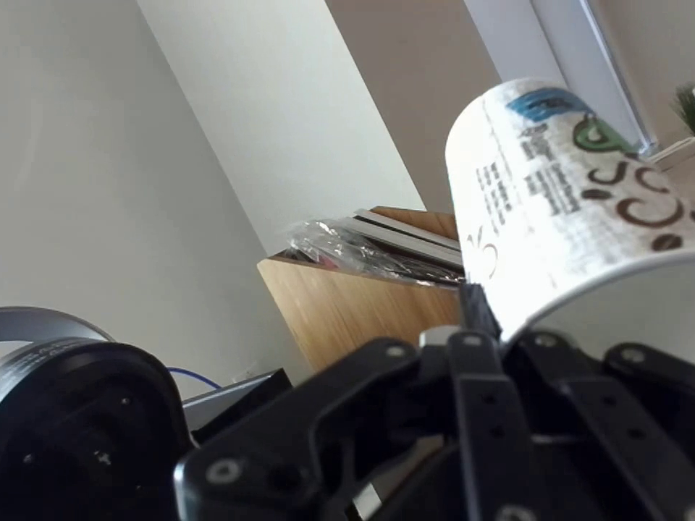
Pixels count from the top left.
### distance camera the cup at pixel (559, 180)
Somewhere near 14.6 centimeters.

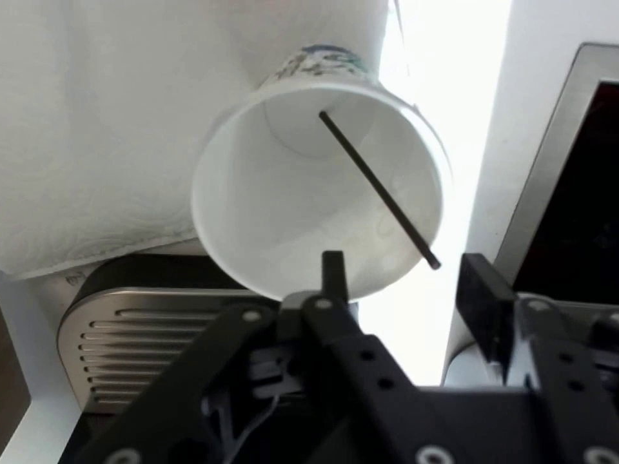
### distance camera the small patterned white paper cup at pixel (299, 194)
Somewhere near 23.7 centimeters.

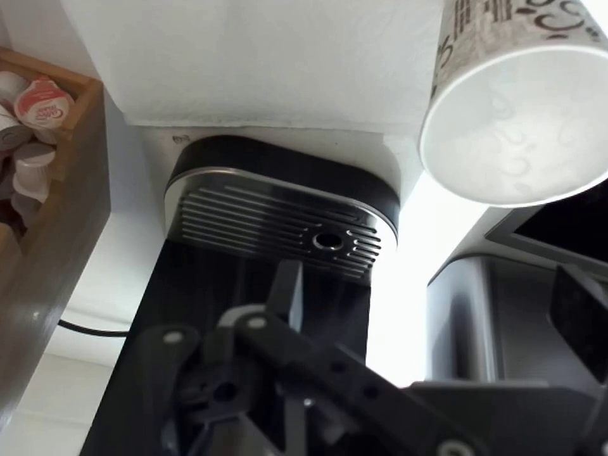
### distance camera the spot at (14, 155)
Somewhere near 34.2 centimeters.

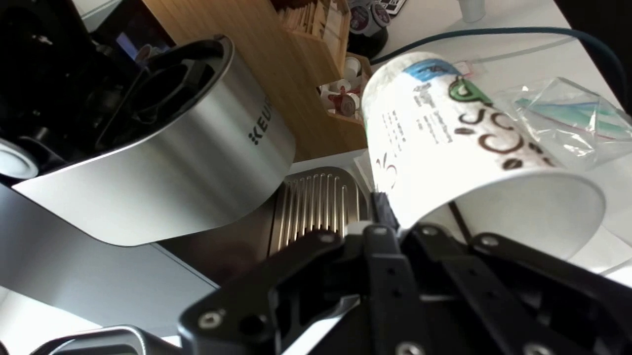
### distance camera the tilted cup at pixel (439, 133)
Somewhere near 14.4 centimeters.

